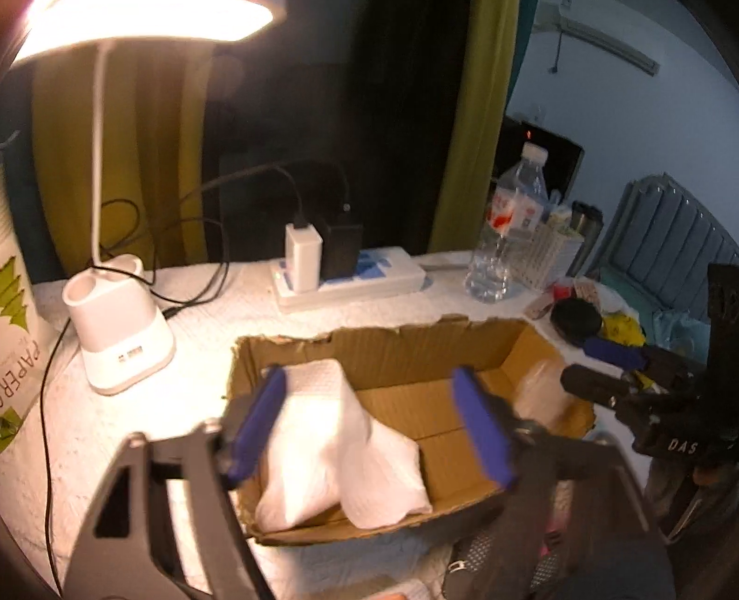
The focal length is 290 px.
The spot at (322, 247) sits 28.7 centimeters from the camera.
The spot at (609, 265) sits 148.9 centimeters from the camera.
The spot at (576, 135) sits 132.4 centimeters from the camera.
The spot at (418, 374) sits 24.4 centimeters from the camera.
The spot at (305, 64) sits 49.7 centimeters from the camera.
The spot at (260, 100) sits 49.6 centimeters from the camera.
